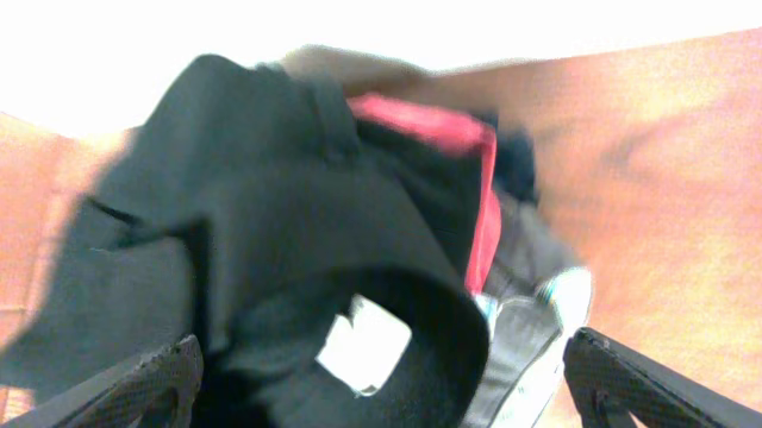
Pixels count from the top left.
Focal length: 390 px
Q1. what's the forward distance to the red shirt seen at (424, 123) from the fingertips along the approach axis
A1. The red shirt seen at (424, 123): 0.166 m.

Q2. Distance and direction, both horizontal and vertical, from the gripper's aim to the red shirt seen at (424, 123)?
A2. Shift it 0.025 m right and 0.018 m up.

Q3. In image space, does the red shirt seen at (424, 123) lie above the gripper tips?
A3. Yes.

